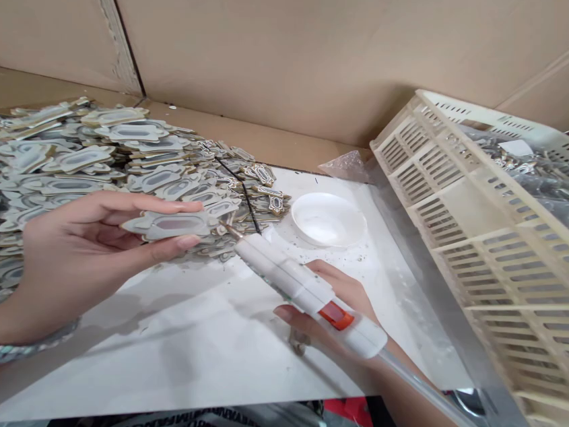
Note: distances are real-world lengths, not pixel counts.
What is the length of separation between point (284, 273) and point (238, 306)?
0.505 feet

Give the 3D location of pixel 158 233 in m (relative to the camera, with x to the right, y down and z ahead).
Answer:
(-0.076, 0.016, 0.128)

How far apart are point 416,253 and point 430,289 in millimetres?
76

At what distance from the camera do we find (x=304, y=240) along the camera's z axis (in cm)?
31.8

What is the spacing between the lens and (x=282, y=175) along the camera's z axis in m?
0.401

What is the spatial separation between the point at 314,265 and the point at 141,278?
187 millimetres

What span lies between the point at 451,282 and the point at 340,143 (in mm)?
452

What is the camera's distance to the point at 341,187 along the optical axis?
1.383 feet

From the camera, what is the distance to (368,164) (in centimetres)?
47.9

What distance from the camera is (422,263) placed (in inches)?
13.74

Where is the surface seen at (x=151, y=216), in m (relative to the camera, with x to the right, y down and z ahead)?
(-0.078, 0.002, 0.125)

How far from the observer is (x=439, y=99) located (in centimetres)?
37.9

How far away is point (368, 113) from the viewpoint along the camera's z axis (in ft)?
1.510

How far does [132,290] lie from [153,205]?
16.8cm

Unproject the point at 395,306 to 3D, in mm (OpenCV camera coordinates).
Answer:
(150, 166, 284)

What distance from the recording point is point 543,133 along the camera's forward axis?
0.444 meters

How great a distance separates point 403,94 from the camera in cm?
42.8

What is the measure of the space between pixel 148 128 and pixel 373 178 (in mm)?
410
